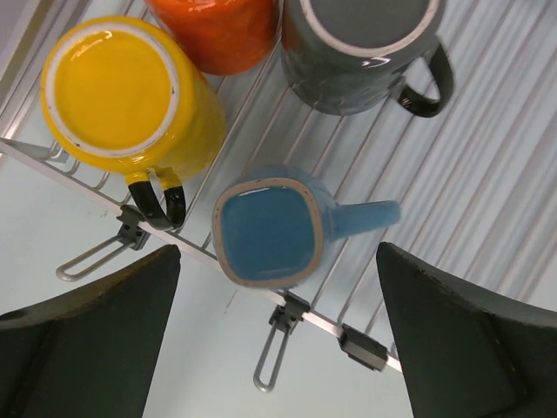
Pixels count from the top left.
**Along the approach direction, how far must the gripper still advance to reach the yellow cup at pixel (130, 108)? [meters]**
0.070 m

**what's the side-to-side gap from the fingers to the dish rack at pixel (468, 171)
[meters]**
0.164 m right

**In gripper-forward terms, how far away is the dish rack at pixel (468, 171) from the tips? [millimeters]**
130 mm

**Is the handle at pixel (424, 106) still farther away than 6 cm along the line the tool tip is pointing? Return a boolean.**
true

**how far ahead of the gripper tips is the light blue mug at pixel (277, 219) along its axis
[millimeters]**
15 mm

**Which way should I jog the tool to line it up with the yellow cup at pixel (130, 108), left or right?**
left

